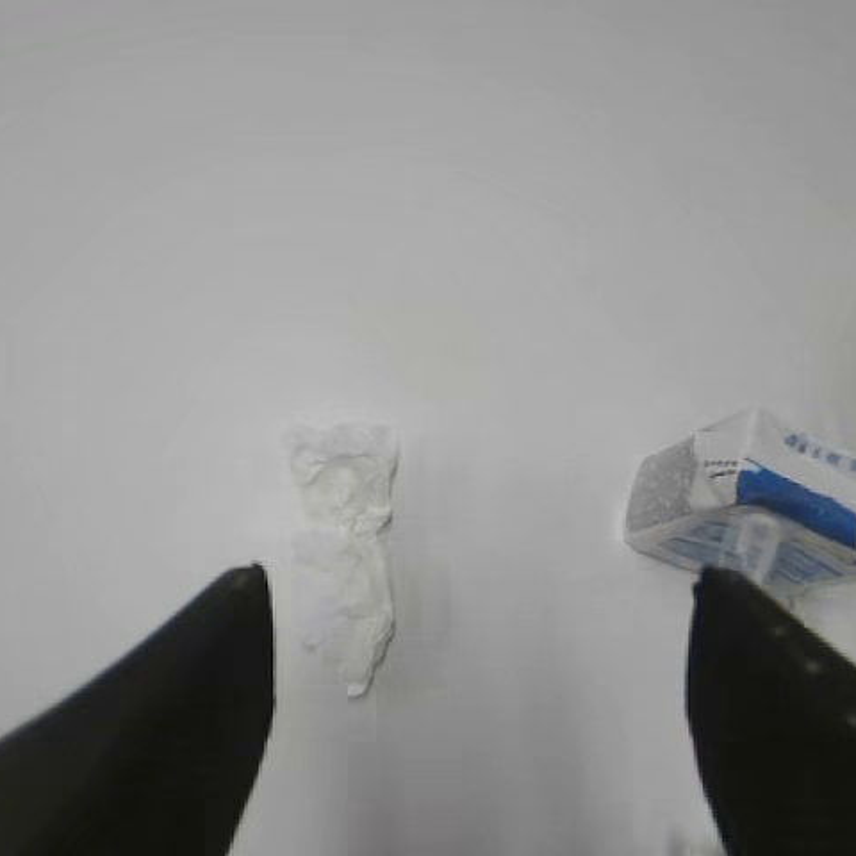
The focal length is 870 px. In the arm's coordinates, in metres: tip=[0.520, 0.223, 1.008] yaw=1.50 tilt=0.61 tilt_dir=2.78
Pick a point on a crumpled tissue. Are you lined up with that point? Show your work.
Crumpled tissue: at (346, 555)
Going straight down, the gripper lands at: (355, 613)
Offset right in the image ≈ -0.005 m
Offset up in the image ≈ 0.022 m
Image right, in the arm's axes = (cos(yaw), sin(yaw)) = (cos(1.50), sin(1.50)) = (0.071, 0.997)
Image up, in the arm's axes = (-sin(yaw), cos(yaw)) = (-0.997, 0.071)
Move = offset right * image right + offset up * image up = -0.005 * (0.071, 0.997) + 0.022 * (-0.997, 0.071) = (-0.022, -0.003) m
New position = tip + move = (0.520, 0.223) + (-0.022, -0.003) = (0.498, 0.220) m
Distance to move = sqrt((-0.022)^2 + (-0.003)^2) = 0.022 m
Lined up (within 0.02 m)? 0.022 >= 0.02, so no
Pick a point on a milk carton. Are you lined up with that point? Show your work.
Milk carton: at (774, 510)
Going straight down, the gripper lands at: (355, 613)
Offset right in the image ≈ 0.121 m
Offset up in the image ≈ 0.034 m
Image right, in the arm's axes = (cos(yaw), sin(yaw)) = (cos(1.50), sin(1.50)) = (0.071, 0.997)
Image up, in the arm's axes = (-sin(yaw), cos(yaw)) = (-0.997, 0.071)
Move = offset right * image right + offset up * image up = 0.121 * (0.071, 0.997) + 0.034 * (-0.997, 0.071) = (-0.025, 0.123) m
New position = tip + move = (0.520, 0.223) + (-0.025, 0.123) = (0.495, 0.346) m
Distance to move = sqrt((-0.025)^2 + 0.123^2) = 0.126 m
Lined up (within 0.02 m)? 0.126 >= 0.02, so no
